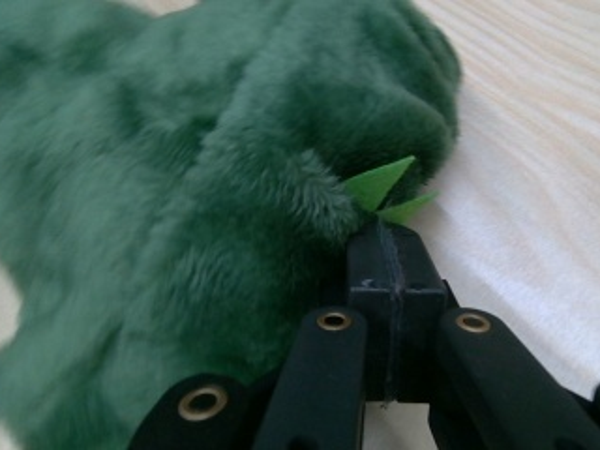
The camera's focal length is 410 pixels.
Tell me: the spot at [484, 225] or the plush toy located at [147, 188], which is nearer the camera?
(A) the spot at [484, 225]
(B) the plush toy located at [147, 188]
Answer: B
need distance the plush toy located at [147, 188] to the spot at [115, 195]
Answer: 0.3 inches.
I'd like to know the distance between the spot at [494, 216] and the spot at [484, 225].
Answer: 0.2 inches.
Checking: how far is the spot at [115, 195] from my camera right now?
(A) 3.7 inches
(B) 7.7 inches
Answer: A
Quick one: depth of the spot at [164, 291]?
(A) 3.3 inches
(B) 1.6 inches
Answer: A
